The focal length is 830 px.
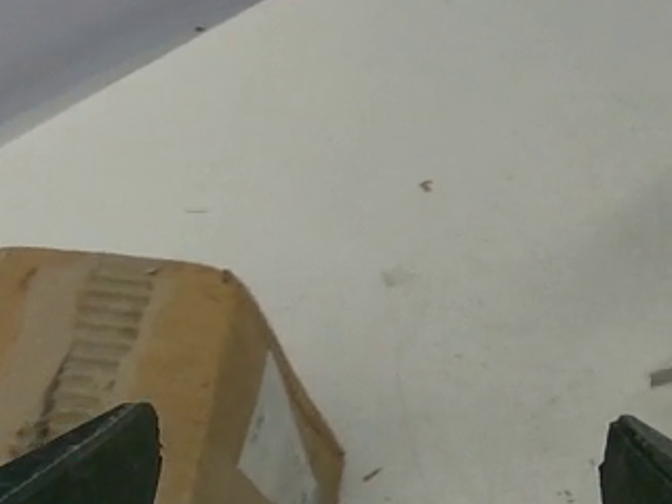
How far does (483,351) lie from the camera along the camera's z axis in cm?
49.9

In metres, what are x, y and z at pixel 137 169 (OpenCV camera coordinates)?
(-0.136, -0.055, 0.594)

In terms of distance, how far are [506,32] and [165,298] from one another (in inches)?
17.01

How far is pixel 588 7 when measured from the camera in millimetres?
634

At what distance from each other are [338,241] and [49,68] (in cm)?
25.7

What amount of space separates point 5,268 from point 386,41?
0.405m

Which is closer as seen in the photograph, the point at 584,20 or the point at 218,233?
the point at 218,233

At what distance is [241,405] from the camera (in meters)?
0.287

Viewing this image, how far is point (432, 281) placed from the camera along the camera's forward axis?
20.75 inches

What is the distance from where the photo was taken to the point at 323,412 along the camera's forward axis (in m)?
0.489

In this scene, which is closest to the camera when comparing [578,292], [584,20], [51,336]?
[51,336]

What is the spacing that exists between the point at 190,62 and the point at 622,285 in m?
0.353

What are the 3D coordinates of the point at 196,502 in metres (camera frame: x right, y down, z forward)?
(-0.043, 0.077, 0.253)

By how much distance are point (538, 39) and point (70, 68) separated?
1.132ft

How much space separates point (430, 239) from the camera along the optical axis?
543 mm

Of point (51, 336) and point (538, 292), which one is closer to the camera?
point (51, 336)

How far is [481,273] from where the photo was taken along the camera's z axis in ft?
1.728

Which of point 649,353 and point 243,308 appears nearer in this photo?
point 243,308

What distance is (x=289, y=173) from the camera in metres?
0.580

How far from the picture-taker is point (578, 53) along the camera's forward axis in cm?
61.2

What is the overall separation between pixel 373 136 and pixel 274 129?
0.230 feet

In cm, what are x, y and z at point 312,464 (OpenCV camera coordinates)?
(-1.1, 10.3, 39.7)

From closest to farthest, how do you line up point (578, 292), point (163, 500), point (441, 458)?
1. point (163, 500)
2. point (441, 458)
3. point (578, 292)
